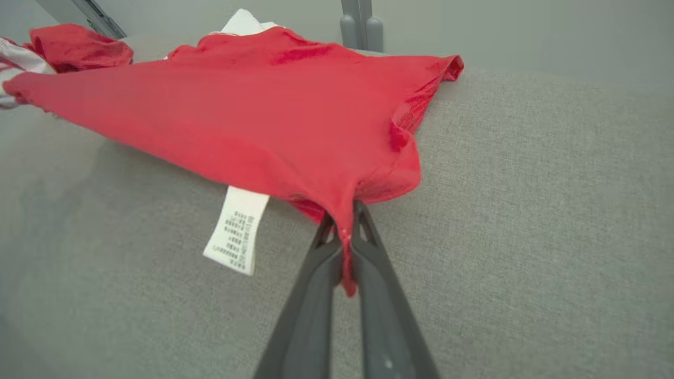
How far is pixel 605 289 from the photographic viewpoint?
18.5cm

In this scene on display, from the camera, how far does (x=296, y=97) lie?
264mm

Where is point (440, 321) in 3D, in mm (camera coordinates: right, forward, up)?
(77, 192, -99)

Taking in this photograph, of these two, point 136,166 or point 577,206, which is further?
point 136,166

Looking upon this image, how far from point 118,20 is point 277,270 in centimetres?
130.1

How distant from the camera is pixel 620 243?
197 millimetres

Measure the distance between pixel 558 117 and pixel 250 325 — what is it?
14.05 inches

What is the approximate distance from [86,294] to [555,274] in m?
0.438

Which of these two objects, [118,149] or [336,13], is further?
[336,13]

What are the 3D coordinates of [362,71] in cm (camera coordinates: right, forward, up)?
(3.0, 31.3, 14.2)

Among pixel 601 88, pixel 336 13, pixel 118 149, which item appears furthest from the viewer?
pixel 336 13

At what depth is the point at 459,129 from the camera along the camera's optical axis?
26.8cm

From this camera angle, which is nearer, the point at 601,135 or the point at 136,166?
the point at 601,135

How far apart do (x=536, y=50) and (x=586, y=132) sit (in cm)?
38.0

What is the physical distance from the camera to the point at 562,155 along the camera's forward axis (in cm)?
23.9

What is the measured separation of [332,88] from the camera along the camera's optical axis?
28.5cm

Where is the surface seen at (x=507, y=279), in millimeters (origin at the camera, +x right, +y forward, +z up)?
(131, 198, -70)

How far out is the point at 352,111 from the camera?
25.6 cm

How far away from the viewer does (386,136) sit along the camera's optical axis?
23.7cm

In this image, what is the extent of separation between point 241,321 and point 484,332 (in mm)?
189

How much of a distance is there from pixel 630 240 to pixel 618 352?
8.8 centimetres

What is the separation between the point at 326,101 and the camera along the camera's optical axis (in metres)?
0.263

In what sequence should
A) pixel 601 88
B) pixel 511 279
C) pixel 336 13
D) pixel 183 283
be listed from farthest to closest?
pixel 336 13 > pixel 601 88 > pixel 183 283 > pixel 511 279
